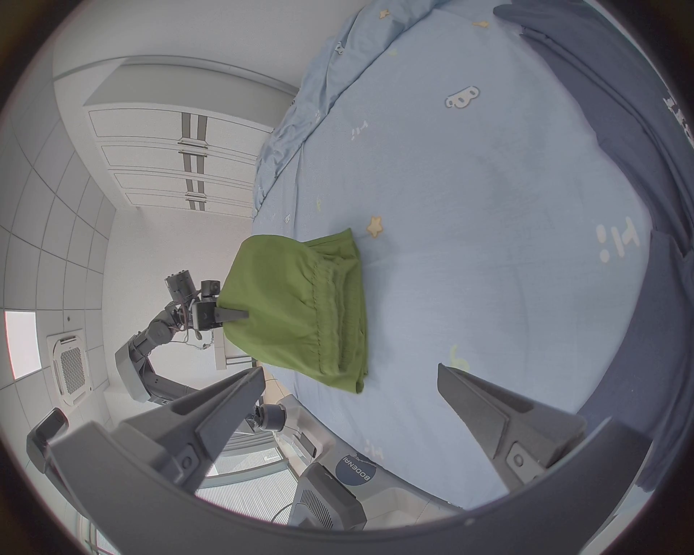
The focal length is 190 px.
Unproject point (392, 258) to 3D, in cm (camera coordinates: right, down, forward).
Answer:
(6.6, -2.9, 26.8)

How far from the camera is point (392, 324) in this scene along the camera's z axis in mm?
262

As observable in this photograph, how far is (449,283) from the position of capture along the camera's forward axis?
199 mm

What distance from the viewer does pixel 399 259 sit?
0.257 m

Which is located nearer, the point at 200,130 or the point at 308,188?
the point at 308,188

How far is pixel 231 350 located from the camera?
293.6 centimetres

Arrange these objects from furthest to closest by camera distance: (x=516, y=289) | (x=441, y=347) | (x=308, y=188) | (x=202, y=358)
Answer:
(x=202, y=358) > (x=308, y=188) > (x=441, y=347) > (x=516, y=289)

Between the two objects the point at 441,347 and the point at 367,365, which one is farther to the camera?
the point at 367,365

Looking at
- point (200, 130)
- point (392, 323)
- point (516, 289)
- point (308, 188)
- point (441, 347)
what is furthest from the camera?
point (200, 130)

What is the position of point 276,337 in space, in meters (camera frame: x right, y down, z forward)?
(-0.109, 0.093, 0.275)

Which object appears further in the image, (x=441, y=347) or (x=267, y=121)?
(x=267, y=121)

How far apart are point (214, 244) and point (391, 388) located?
2.955 meters

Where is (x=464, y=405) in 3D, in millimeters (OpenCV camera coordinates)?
(50, 54, 62)

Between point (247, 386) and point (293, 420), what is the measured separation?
21.75 inches

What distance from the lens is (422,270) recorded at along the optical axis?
228mm

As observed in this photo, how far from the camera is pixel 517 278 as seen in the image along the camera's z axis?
14.1 cm

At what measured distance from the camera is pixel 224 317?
0.291m

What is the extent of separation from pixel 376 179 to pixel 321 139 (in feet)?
1.097

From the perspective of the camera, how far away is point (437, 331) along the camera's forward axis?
20.6cm

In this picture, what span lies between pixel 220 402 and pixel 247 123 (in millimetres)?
1522

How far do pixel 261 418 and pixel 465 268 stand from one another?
2.067ft

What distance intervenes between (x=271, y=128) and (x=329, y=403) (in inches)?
60.58

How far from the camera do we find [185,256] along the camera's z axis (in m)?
2.108
